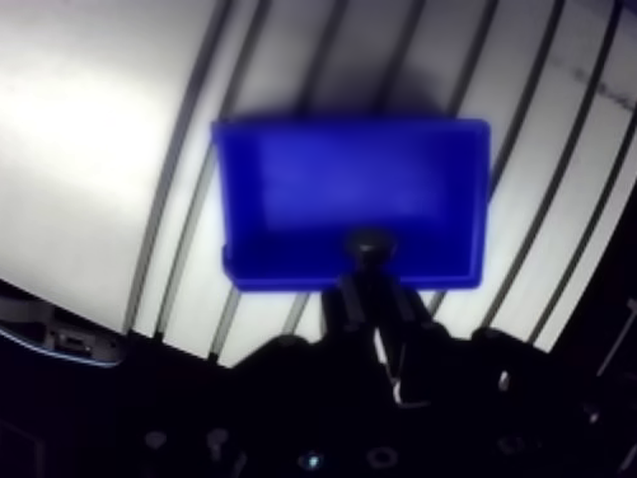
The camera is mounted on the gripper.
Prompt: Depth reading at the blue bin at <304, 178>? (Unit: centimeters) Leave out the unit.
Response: 34.8

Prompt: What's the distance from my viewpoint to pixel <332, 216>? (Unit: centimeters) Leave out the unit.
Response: 35.6

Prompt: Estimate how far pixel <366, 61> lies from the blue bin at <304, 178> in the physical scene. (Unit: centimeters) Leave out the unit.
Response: 9.5

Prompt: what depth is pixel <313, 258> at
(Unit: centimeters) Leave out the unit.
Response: 32.4

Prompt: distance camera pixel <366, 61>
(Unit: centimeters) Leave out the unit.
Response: 32.3

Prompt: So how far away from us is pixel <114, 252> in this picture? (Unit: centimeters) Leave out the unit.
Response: 35.5

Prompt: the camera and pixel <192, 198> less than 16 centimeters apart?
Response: Nope

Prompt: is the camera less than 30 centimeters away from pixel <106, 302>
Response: Nope

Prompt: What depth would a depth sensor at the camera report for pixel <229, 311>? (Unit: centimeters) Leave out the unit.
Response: 39.0

